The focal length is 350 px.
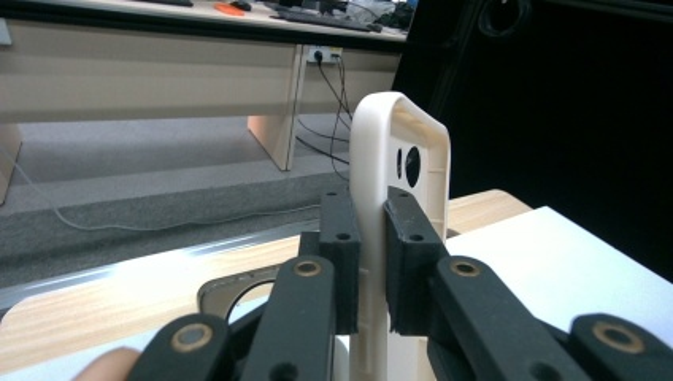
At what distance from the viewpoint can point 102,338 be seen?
321 mm

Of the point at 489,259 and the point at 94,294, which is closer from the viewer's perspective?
the point at 94,294

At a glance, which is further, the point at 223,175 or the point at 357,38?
the point at 223,175

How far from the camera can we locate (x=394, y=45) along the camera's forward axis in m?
1.291

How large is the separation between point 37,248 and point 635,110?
1.935 metres

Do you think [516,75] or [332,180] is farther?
[332,180]

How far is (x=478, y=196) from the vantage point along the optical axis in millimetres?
685

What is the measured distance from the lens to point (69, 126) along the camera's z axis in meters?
1.893

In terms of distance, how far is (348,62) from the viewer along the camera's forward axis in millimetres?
1639

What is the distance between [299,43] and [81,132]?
144.7 centimetres

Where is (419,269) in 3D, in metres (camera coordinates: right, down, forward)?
(0.019, 0.018, 0.079)

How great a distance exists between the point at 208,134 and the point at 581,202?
191.1cm

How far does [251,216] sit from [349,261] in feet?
4.919

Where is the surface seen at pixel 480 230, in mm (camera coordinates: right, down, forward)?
(230, 64, 550)

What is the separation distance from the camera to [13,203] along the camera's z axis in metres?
1.343

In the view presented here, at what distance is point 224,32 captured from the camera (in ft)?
3.418

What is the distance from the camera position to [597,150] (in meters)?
1.030

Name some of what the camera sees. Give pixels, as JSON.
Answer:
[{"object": "case", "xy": [400, 159]}]
